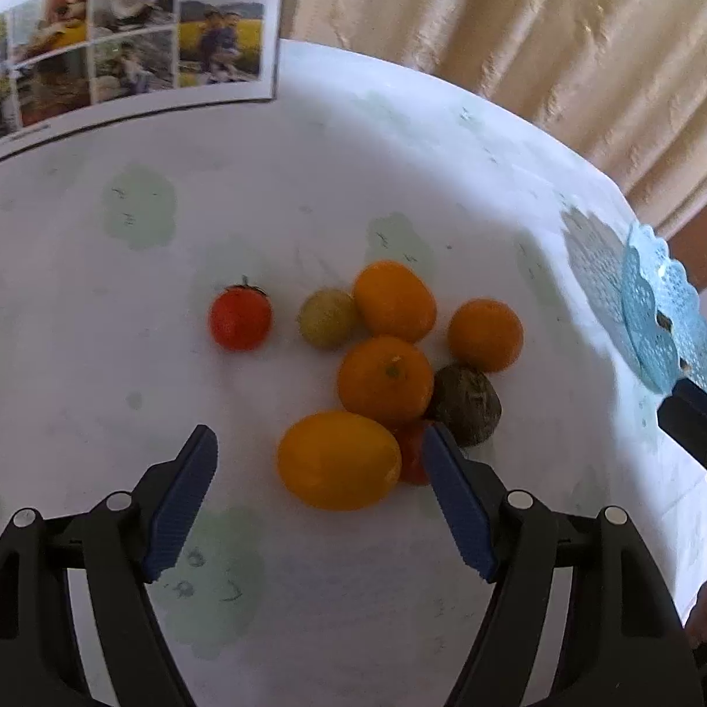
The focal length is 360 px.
I'm wondering whether the yellow fruit at (337, 459) is less wide than 8 centimetres. Answer yes or no.
yes
How far are the yellow fruit at (337, 459) and the dark wrinkled fruit at (466, 404) from each other?
Roughly 6.6 centimetres.
Identify whichever of the yellow fruit at (337, 459) and the dark wrinkled fruit at (466, 404) lies farther from the camera.
That would be the dark wrinkled fruit.
